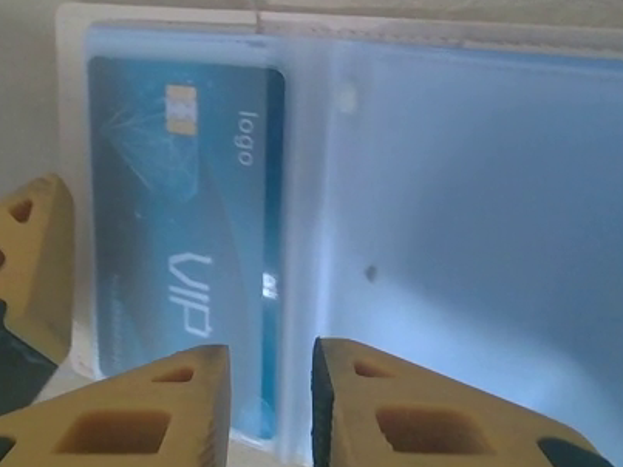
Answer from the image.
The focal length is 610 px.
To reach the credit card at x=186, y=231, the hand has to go left.
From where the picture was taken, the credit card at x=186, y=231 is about 143 millimeters away.
